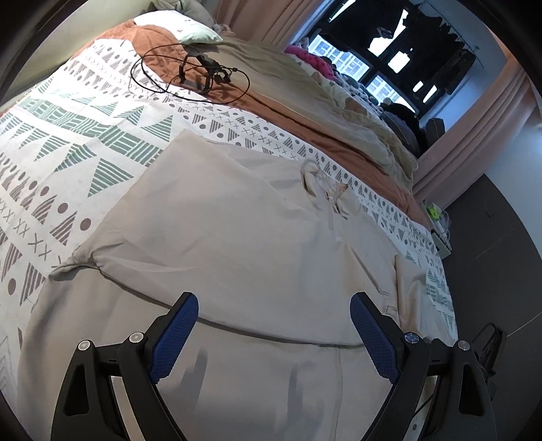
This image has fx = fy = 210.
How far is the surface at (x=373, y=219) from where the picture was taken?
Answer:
~51.0cm.
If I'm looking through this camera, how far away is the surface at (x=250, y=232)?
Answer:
~27.9cm.
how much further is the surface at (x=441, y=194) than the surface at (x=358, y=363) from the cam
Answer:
~103.9cm.
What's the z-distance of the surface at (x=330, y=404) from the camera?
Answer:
~18.4cm.
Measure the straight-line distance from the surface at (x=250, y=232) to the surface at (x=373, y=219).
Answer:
~38.0cm.
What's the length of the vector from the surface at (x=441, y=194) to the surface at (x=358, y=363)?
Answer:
~172.8cm.
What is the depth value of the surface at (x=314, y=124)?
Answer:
~63.5cm.
